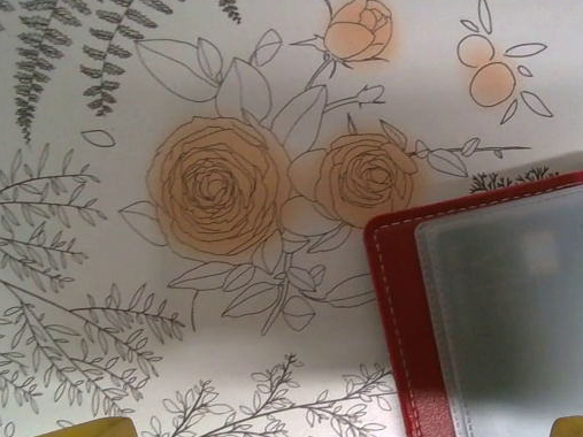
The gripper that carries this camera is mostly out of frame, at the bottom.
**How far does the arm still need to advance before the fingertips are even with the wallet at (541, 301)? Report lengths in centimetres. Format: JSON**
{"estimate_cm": 4.1}

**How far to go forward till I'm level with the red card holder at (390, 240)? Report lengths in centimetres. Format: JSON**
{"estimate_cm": 4.7}

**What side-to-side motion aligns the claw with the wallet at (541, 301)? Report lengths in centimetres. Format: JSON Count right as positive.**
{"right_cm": 5.2}

